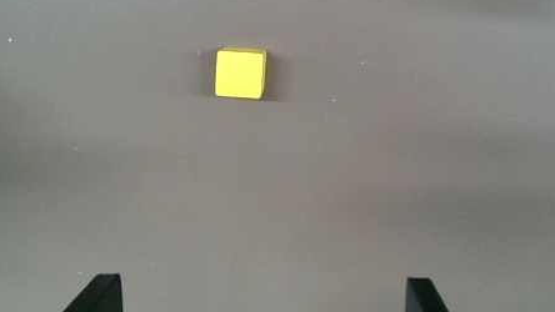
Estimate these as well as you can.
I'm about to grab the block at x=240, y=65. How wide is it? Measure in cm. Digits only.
5.1
